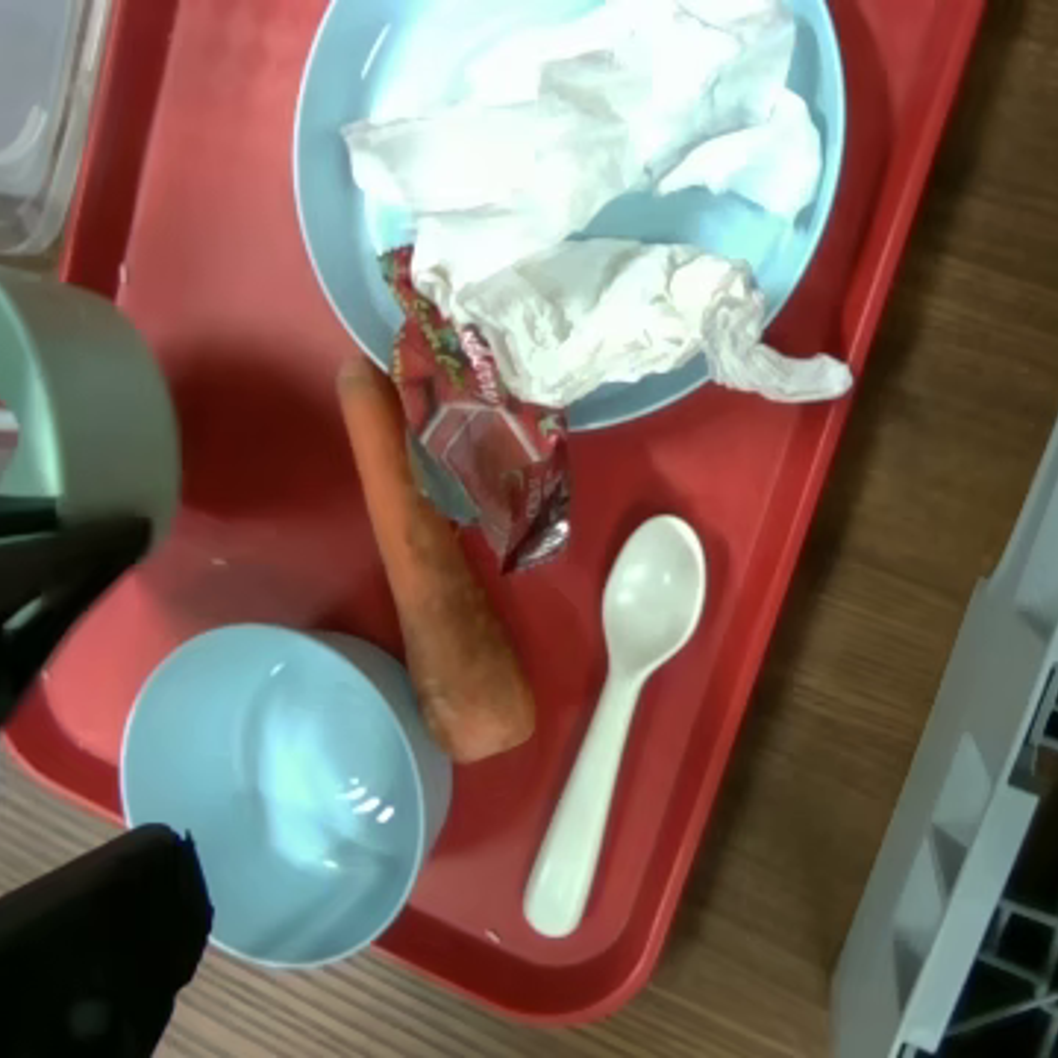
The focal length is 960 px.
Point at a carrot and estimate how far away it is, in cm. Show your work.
Position in the image: (459, 656)
Edge pixels: (339, 375), (498, 755)
Span in pixels = sqrt((498 - 339)^2 + (755 - 375)^2) = 412 px
Physical span: about 14.2 cm
Distance from the camera = focal length * physical span / span in pixels = 960 * 14.2 / 412 = 33.1 cm
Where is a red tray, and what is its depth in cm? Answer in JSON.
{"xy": [186, 233], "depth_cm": 36.4}
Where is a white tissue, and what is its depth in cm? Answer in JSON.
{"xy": [609, 307], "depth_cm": 28.4}
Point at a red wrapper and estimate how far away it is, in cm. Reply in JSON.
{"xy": [492, 439], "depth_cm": 30.3}
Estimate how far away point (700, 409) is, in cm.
31.5
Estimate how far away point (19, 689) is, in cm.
26.7
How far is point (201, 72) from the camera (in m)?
0.357
